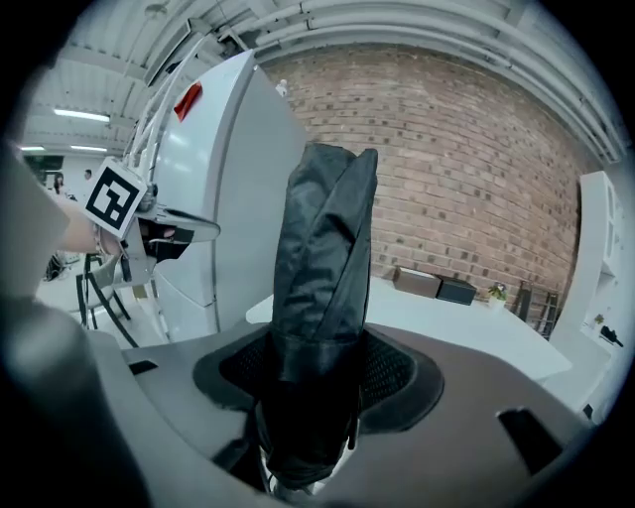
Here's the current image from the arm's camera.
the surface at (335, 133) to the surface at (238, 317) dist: 1068 mm.
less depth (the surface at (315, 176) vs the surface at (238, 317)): The surface at (315, 176).
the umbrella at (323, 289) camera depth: 81 mm.
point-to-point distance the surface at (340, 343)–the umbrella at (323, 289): 36 mm.
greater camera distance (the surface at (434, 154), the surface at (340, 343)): The surface at (434, 154).
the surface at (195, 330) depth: 430 mm.
